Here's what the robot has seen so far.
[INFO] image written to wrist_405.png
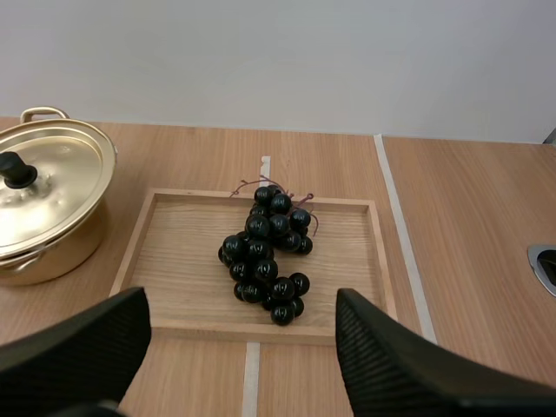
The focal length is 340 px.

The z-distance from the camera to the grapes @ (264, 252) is 29.2 cm.
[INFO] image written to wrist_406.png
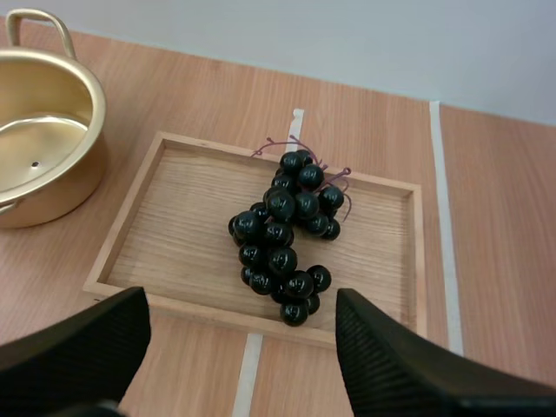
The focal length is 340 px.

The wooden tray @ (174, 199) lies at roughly 30.5 cm from the camera.
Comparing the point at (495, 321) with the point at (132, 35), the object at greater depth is the point at (132, 35).
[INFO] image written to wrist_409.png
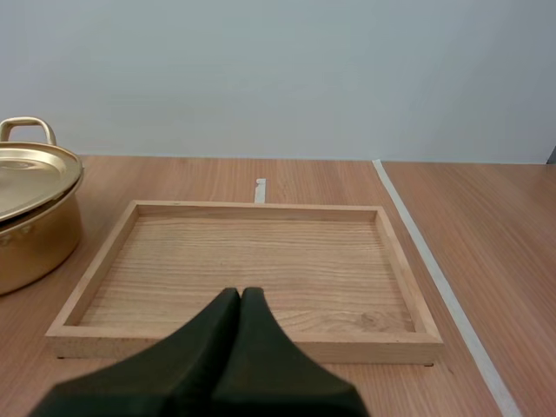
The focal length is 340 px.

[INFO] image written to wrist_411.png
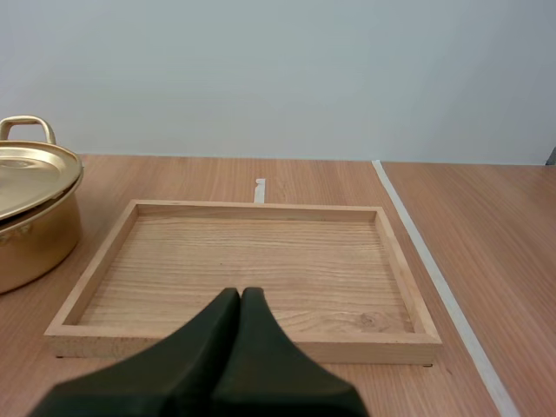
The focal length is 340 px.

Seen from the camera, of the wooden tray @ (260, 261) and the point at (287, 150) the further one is the point at (287, 150).
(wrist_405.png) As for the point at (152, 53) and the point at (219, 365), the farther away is the point at (152, 53).
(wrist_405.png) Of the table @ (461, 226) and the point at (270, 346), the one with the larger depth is the table @ (461, 226).
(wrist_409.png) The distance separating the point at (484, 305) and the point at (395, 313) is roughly 8.1 cm.
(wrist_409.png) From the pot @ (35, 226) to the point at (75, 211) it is 4.9 cm.
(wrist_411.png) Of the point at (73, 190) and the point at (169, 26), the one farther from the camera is the point at (169, 26).
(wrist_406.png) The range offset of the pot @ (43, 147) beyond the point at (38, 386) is 25.5 cm.
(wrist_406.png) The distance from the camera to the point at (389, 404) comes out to 7.2 cm.
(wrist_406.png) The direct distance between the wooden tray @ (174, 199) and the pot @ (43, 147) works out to 14.3 cm.
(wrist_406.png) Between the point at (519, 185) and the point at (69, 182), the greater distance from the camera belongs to the point at (519, 185).
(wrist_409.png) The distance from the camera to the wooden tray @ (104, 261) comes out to 27.4 cm.
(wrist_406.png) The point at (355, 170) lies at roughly 35.0 cm from the camera.
